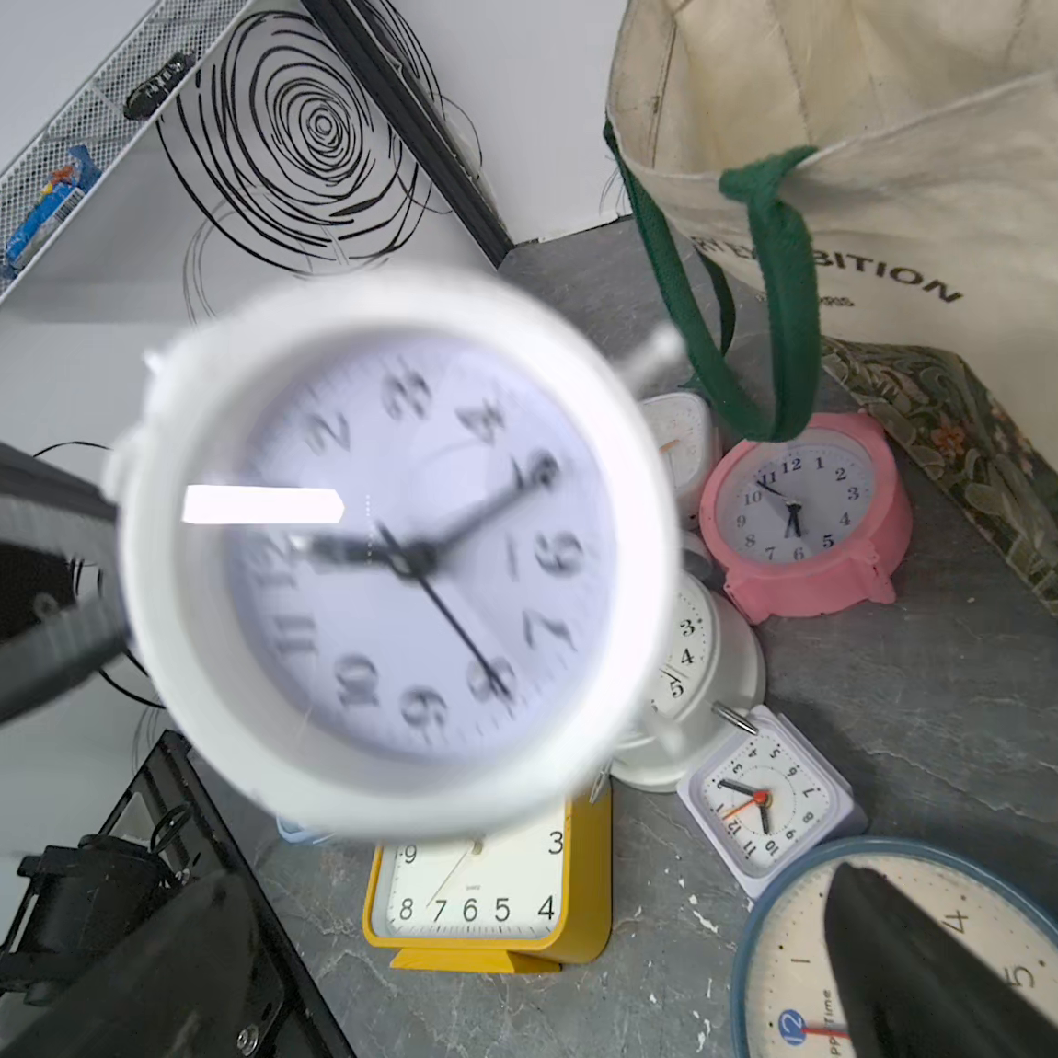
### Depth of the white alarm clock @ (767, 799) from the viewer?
around 281 millimetres

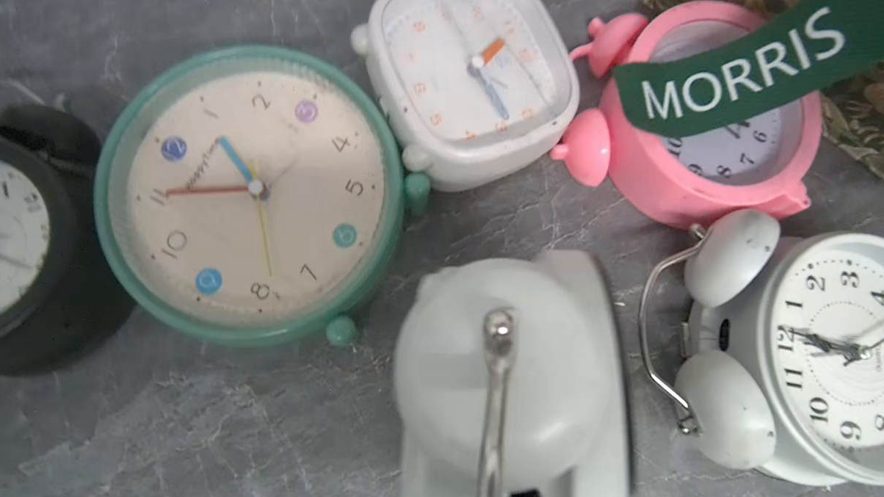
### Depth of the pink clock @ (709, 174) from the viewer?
around 250 millimetres

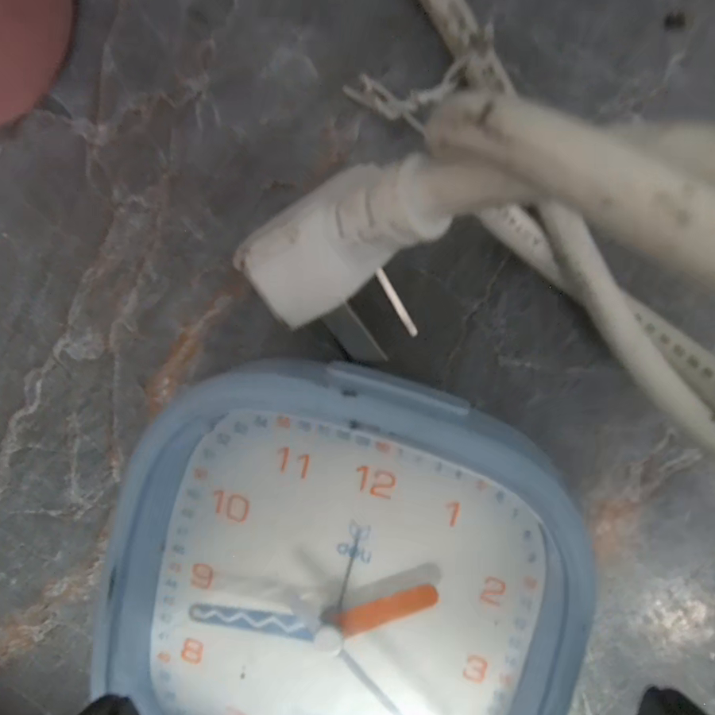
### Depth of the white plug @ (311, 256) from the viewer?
around 90 millimetres

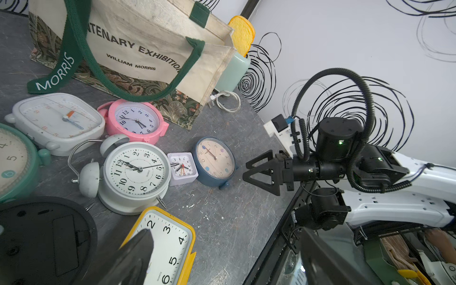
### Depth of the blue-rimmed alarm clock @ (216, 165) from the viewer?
around 400 millimetres

